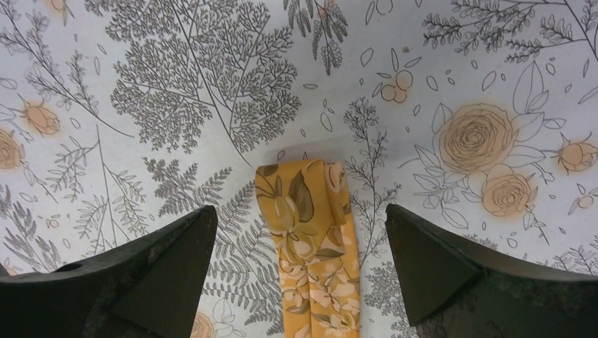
[INFO] depth reading for the shiny golden-tan floral necktie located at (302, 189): 0.148 m.
[INFO] fingertip-to-shiny golden-tan floral necktie lateral offset: 0.001 m right.
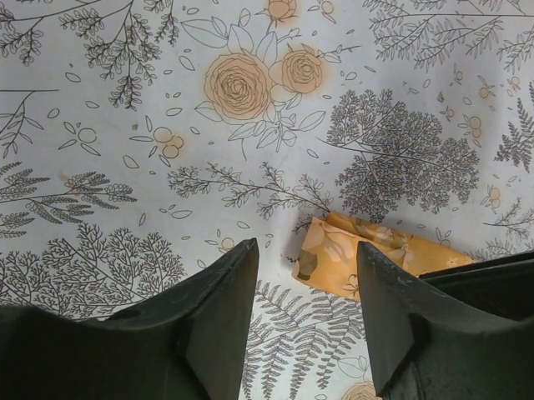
[INFO] depth reading for the floral cloth located at (326, 262): 0.205 m.
[INFO] fingertip-to-floral cloth located at (326, 262) lateral offset: 0.012 m right.
